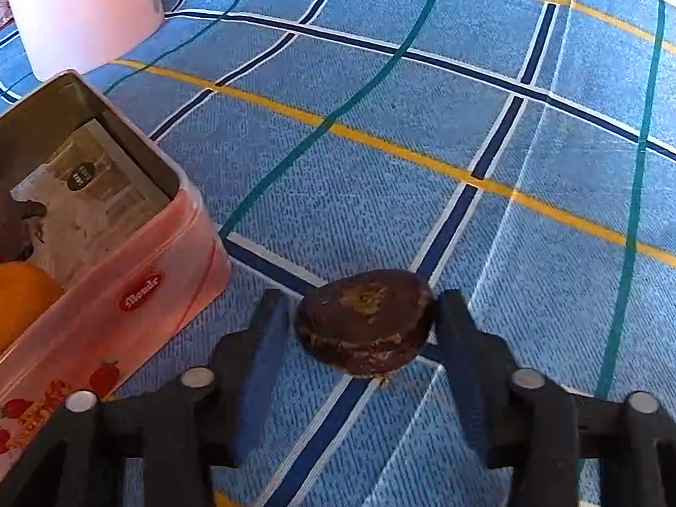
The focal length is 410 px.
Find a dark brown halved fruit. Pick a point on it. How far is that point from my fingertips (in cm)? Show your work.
Where the fingertips would meet: at (362, 307), depth: about 12.9 cm
Dark brown halved fruit: at (364, 321), depth: about 10.9 cm
Ahead = object depth - fingertip depth = 10.9 - 12.9 = -2.0 cm
Right of the fingertips: about 0.0 cm
Down from the fingertips: about -0.1 cm
Total distance = sqrt(ahead^2 + right^2 + down^2) = sqrt((-2.0)^2 + 0.0^2 + (-0.1)^2) = 2.0 cm
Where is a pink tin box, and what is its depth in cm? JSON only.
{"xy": [144, 289], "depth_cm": 10.7}
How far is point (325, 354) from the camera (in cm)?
10.7
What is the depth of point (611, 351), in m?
0.118
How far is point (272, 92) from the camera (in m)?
0.220
